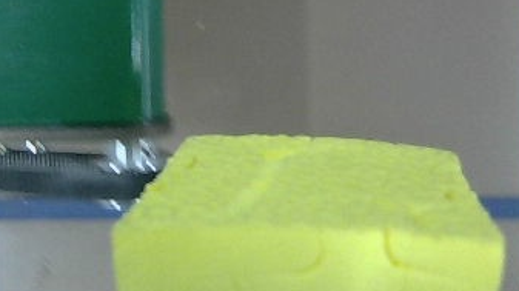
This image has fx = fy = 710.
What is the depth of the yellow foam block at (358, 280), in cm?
11.1
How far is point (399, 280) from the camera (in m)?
0.110
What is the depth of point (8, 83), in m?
0.244
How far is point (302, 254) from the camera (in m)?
0.111
